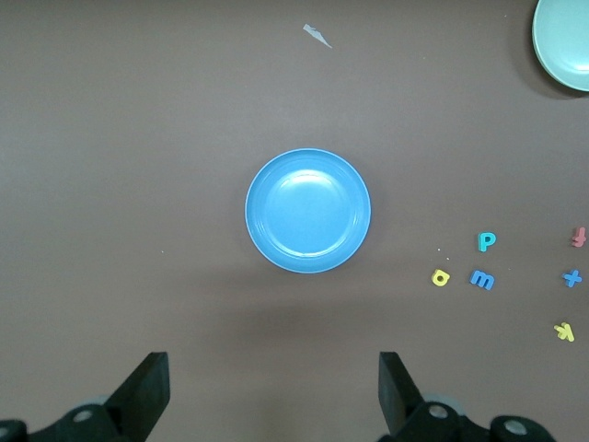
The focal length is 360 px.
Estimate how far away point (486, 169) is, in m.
0.58
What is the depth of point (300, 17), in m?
0.55
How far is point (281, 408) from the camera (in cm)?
62.4
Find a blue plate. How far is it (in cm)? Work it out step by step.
Location: (307, 202)
Endpoints: (263, 254), (352, 166)
Size in pixels = sqrt((352 - 263)^2 + (254 - 166)^2) = 125 px
Actual size: about 19.8 cm
Distance = focal length * actual size / size in pixels = 360 * 19.8 / 125 = 57.0 cm
